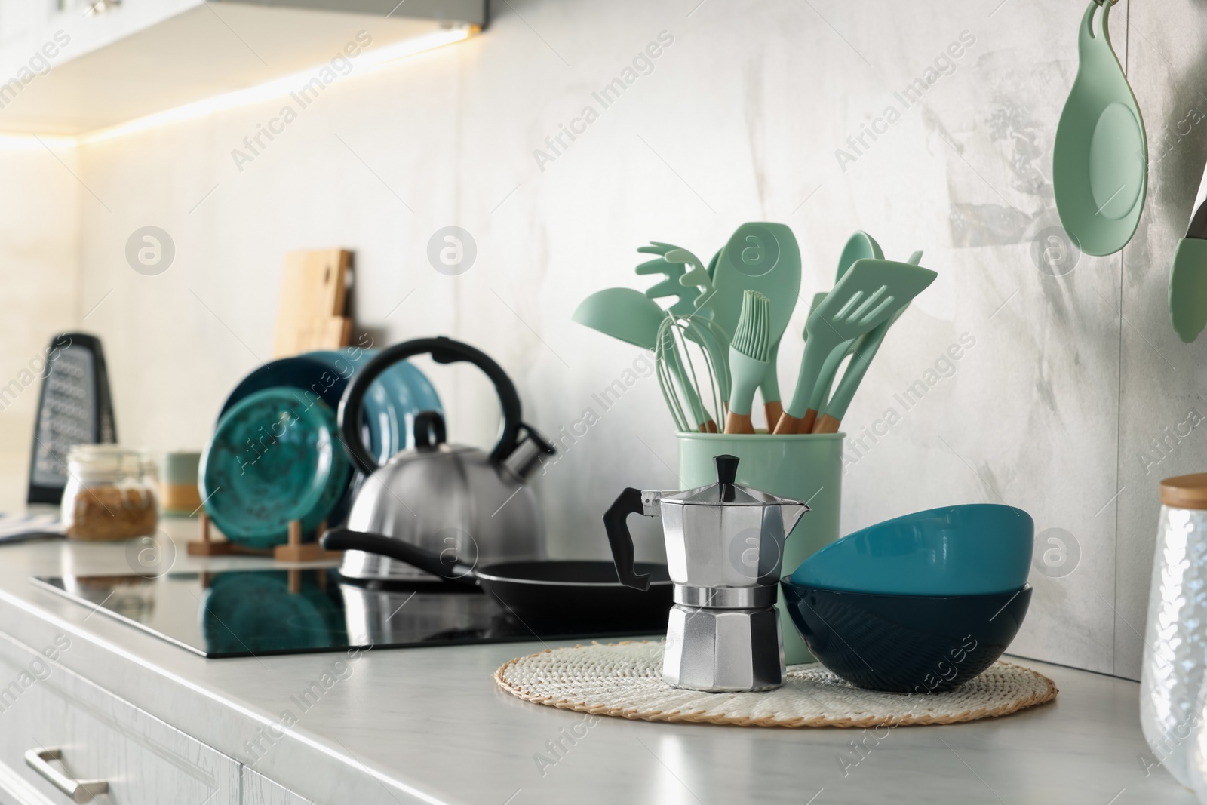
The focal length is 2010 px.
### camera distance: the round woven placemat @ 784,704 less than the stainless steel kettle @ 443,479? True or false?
True

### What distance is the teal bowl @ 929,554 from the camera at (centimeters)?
133.5 centimeters

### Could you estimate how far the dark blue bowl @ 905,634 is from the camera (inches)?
52.5 inches

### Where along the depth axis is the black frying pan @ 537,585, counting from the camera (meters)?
1.642 meters

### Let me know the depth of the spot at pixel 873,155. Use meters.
1.686 meters

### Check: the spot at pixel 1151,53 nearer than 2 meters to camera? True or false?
True

